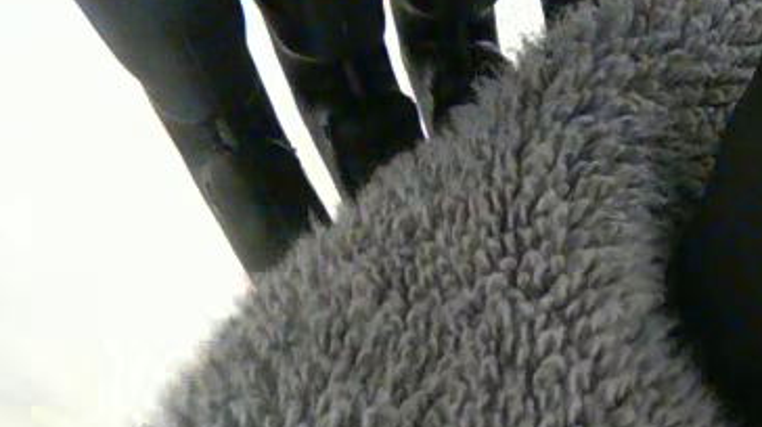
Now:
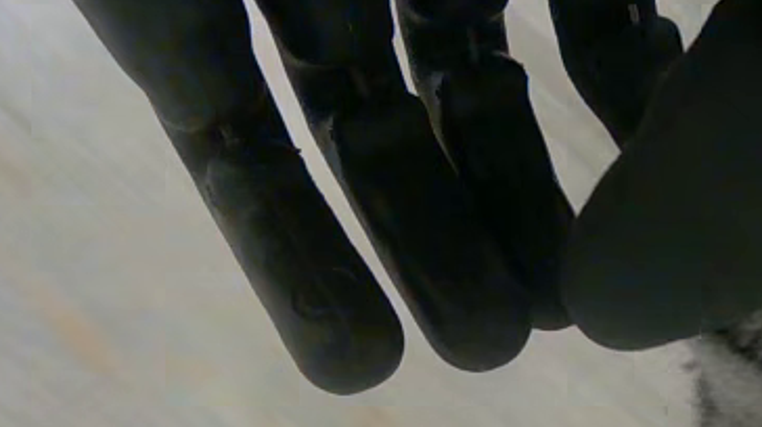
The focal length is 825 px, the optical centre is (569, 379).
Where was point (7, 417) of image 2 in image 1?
out of view
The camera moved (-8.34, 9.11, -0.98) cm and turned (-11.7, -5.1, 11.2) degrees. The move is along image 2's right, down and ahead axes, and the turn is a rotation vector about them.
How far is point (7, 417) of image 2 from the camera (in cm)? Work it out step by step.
In image 1: out of view, so can't triangulate
Depth ≈ 54.9 cm
